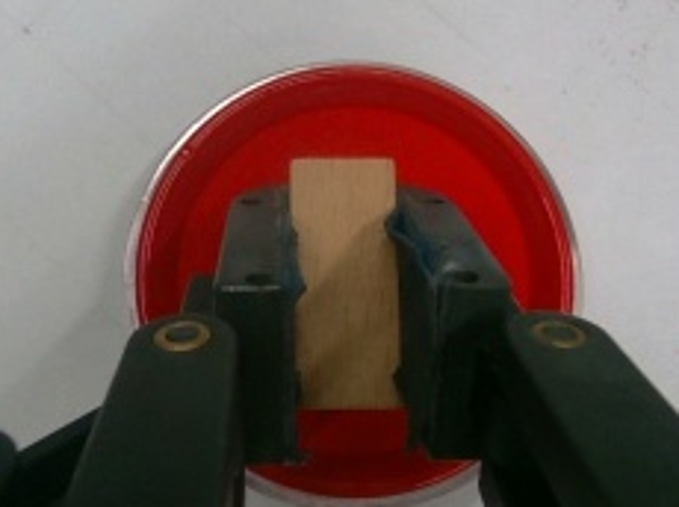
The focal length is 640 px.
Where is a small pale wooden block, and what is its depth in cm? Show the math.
Pixel: (340, 187)
Edge pixels: (341, 159), (348, 406)
Span in the image = sqrt((348 - 341)^2 + (406 - 159)^2) = 247 px
Actual span: about 3.8 cm
Depth = focal length * actual span / span in the image = 640 * 3.8 / 247 = 9.8 cm
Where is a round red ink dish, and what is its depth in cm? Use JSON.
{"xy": [332, 110], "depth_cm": 11.6}
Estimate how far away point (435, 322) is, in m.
0.08
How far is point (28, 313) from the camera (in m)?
0.12
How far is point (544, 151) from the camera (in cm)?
13.0
